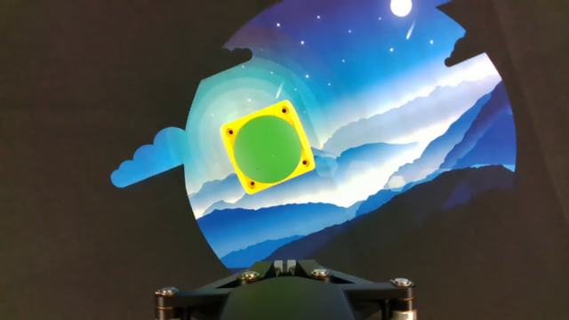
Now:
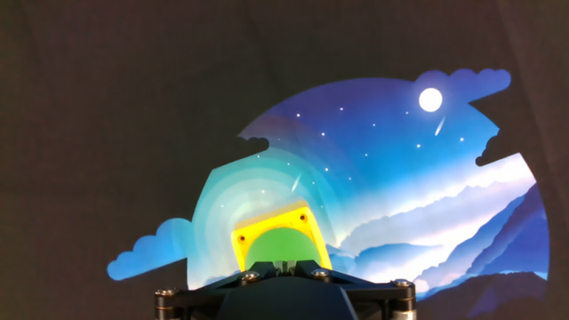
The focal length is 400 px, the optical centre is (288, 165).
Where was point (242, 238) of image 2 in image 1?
[230, 132]
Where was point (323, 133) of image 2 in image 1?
[302, 42]
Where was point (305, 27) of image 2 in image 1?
out of view
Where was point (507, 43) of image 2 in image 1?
out of view
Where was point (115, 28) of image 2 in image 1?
out of view
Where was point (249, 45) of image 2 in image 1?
out of view
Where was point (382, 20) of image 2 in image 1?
out of view
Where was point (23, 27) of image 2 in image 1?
out of view
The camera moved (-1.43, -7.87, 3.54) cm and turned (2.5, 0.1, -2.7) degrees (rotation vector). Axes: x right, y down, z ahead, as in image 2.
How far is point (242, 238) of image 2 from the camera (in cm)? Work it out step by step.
Match in image 1: (230, 132)
Lens distortion: small
Corrected for the turn = (230, 132) rotated by (-2.5, -0.1, 2.7) degrees = (231, 147)
Disparity in y = 147 - 238 = -91 px
Pixels from centre = 147 - 165 = -18 px
Depth = (focal length * move down - pixels from centre * move ahead) / disparity = (400 * (-7.87) - (-18) * 3.54) / (-91) = (-3148 - (-63.72)) / (-91) = -3084.28 / (-91) = 33.9 cm
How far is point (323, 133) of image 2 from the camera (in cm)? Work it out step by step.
Match in image 1: (302, 42)
Lens distortion: small
Corrected for the turn = (302, 42) rotated by (-2.5, -0.1, 2.7) degrees = (306, 62)
Disparity in y = 62 - 133 = -71 px
Pixels from centre = 62 - 165 = -103 px
Depth = (focal length * move down - pixels from centre * move ahead) / disparity = (400 * (-7.87) - (-103) * 3.54) / (-71) = (-3148 - (-364.62)) / (-71) = -2783.38 / (-71) = 39.2 cm
